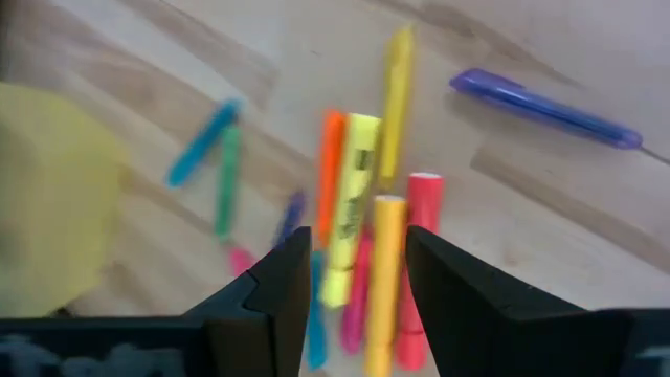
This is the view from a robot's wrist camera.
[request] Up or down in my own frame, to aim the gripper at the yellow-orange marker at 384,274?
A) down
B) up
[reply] A
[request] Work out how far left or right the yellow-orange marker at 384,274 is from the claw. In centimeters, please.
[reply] 2.0 cm to the right
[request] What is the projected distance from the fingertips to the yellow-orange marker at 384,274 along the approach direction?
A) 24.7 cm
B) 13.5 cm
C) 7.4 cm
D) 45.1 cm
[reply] C
